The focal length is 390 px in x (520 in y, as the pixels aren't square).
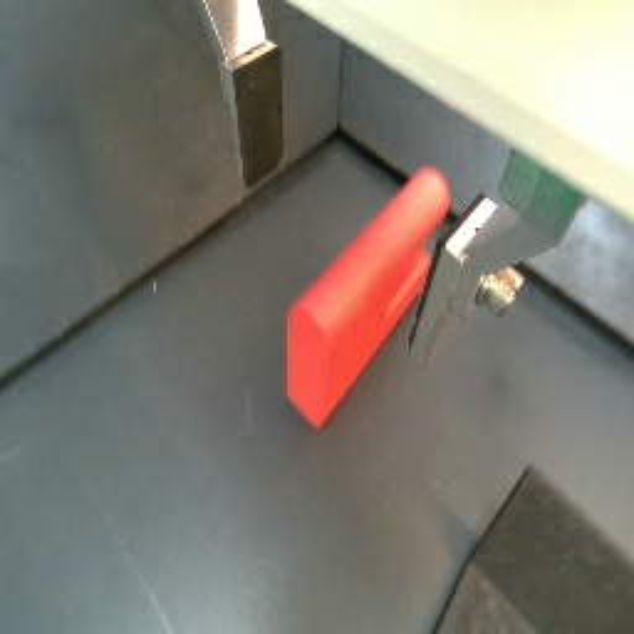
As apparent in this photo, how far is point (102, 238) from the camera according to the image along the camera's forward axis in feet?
0.718

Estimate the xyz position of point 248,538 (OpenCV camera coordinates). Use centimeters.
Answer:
(-2.7, 7.4, 17.4)

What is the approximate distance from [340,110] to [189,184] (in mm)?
139

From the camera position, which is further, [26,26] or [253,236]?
[253,236]

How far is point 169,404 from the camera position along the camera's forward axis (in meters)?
0.202

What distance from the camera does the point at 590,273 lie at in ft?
0.776

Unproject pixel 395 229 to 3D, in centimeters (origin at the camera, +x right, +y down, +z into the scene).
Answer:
(4.0, -3.2, 18.2)

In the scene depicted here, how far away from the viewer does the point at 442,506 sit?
18.5 centimetres

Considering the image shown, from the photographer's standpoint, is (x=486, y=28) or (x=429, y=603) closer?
(x=486, y=28)

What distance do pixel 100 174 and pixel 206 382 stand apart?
10.7 centimetres

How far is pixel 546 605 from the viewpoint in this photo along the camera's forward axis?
0.506 ft

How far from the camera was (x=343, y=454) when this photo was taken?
19.5cm

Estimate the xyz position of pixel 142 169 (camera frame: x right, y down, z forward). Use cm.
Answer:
(-10.0, -6.7, 23.0)

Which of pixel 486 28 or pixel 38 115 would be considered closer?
pixel 486 28

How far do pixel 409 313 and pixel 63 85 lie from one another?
0.217 meters

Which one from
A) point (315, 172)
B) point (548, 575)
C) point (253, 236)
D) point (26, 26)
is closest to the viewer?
point (548, 575)

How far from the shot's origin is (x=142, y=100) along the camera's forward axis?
22.9 centimetres

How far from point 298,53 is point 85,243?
0.184 m

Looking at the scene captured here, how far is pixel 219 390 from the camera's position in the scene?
208 mm

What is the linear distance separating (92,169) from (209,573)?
0.172 meters

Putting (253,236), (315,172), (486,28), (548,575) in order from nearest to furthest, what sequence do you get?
1. (486,28)
2. (548,575)
3. (253,236)
4. (315,172)

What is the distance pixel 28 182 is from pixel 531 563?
27.2 centimetres

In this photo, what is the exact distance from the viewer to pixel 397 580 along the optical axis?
0.169 metres
